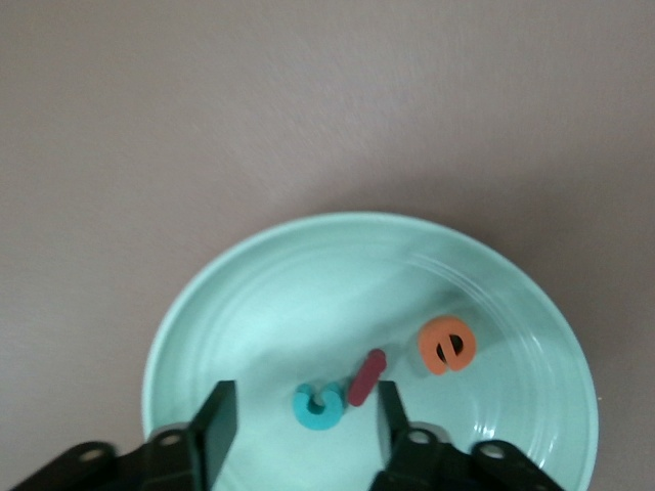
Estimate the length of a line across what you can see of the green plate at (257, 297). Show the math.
Physical size ≈ 18.0 cm
Opposite edges: (149, 351), (582, 351)
Size in the image = 582 − 149 = 433 px
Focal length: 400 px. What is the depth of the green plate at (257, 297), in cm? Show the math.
Depth = focal length × physical size ÷ size in the image = 400 × 18.0 ÷ 433 = 16.6 cm
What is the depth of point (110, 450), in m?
0.11
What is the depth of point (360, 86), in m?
0.17
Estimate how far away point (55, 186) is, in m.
0.19
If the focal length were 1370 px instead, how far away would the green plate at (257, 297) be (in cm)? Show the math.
Depth = focal length × physical size ÷ size in the image = 1370 × 18.0 ÷ 433 = 57.0 cm
